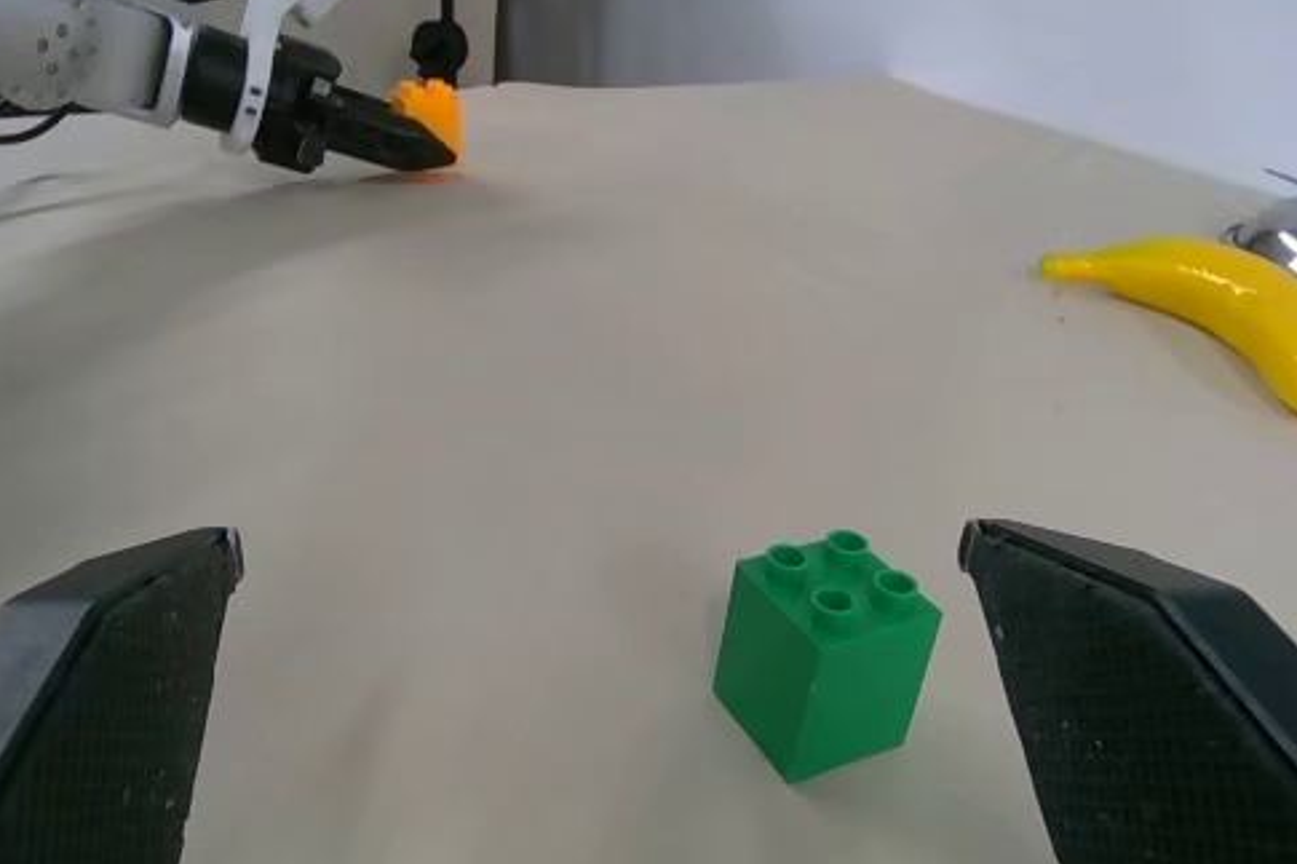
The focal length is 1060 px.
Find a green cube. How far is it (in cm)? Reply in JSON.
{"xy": [830, 629], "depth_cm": 21.1}
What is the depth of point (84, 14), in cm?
45.2
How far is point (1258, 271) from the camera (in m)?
0.445
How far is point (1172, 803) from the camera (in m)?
0.070
